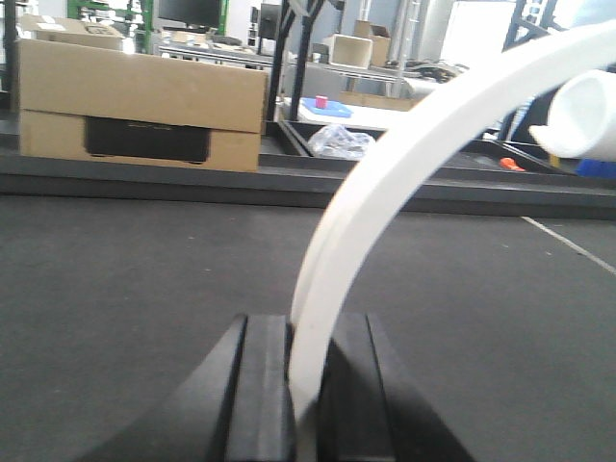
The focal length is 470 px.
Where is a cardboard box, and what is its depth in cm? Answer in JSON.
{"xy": [197, 108], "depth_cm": 96.3}
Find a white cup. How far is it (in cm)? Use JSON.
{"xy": [580, 129], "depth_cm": 157.8}
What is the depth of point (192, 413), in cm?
7.7
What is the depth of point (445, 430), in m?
0.076
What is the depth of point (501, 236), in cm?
111.8
